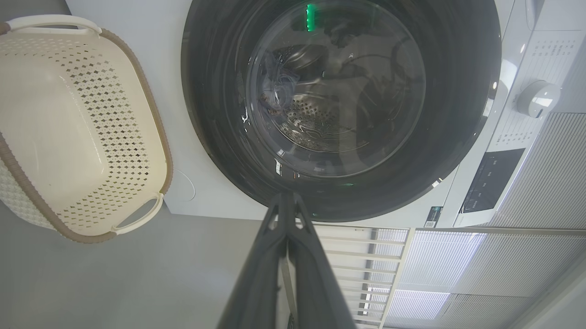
Ranking the point at <162, 253> and the point at <41, 164> by depth, the farther comes out as the point at <162, 253>.
The camera sees the point at <129, 188> at a depth of 0.430 m.
The range from the camera to the point at <360, 70> is 0.368 m.
From the viewpoint of this photo, the point at <143, 238> is 0.546 m away.
